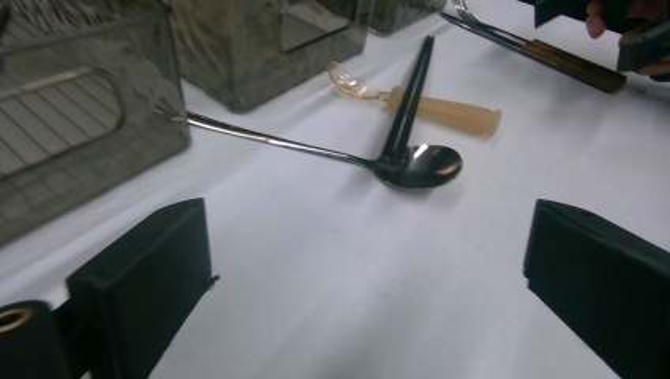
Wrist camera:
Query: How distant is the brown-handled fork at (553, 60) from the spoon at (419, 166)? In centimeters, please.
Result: ~25.7 centimeters
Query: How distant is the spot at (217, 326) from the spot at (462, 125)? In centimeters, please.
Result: ~20.2 centimeters
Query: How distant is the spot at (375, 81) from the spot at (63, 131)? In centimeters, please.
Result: ~21.3 centimeters
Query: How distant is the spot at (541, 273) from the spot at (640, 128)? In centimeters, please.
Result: ~30.7 centimeters
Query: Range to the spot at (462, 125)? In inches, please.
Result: Roughly 9.6 inches from the viewpoint.
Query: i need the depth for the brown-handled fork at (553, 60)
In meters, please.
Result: Maybe 0.341 meters.
